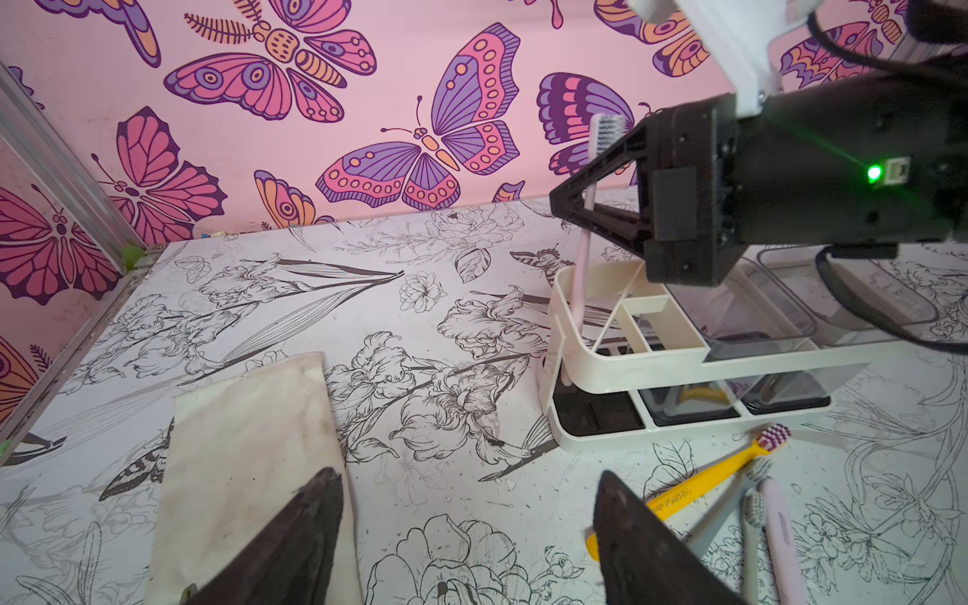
If we only count the gripper's forward direction, how far is the yellow toothbrush at x=701, y=484 from the fingertips? (in centimeters)
Answer:
10.0
How far left or right should I steer the arm to line up with the yellow toothbrush at x=701, y=484? (in centimeters)
Answer:
right 17.0
